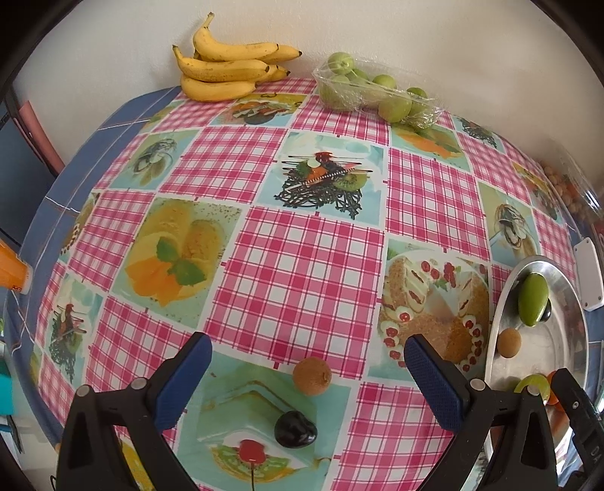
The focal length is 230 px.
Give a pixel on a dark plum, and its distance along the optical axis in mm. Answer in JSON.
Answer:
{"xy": [295, 430], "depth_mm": 116}

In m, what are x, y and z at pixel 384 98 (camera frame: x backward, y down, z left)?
(-0.223, -0.210, -0.098)

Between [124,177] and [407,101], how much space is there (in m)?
0.389

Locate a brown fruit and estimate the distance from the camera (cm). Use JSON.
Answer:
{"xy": [312, 376], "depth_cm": 12.9}

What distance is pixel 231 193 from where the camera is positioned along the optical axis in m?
0.210

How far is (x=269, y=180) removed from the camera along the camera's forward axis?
216mm

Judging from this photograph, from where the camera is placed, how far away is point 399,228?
194mm

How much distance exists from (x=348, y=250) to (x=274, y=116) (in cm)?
21.9

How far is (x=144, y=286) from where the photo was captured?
172 mm

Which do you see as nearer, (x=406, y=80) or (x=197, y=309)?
(x=197, y=309)

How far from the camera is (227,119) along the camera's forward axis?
10.46 inches

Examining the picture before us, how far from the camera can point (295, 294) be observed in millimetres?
172

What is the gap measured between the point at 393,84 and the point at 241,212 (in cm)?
31.6

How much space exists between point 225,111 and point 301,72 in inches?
6.88

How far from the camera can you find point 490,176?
227 mm

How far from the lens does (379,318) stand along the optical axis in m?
0.164

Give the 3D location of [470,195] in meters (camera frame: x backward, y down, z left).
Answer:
(-0.213, -0.083, -0.192)

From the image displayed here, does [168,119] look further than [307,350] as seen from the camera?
Yes

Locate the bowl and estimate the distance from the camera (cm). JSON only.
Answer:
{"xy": [498, 321], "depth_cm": 12.6}

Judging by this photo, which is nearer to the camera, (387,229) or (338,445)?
(338,445)
